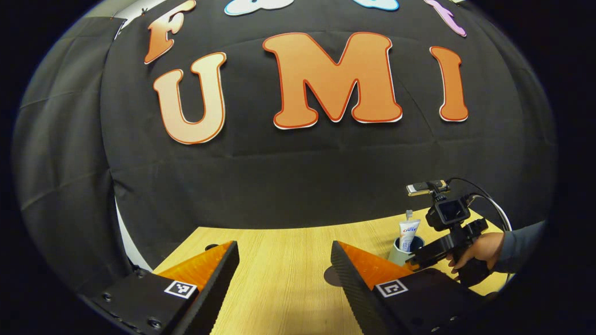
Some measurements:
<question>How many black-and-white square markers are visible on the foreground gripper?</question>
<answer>Two markers</answer>
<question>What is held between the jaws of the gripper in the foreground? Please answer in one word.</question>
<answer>Nothing</answer>
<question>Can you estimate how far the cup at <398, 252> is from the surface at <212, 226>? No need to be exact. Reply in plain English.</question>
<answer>Roughly 66 centimetres in a straight line.</answer>
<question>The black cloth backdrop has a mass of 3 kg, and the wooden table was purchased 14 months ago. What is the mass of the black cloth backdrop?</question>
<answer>3 kg</answer>
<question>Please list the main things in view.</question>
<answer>The view includes a wooden table, a black cloth backdrop with decorative letters, a cup containing a white tube, a person's hand with a black device, and the jaws of a gripper.</answer>
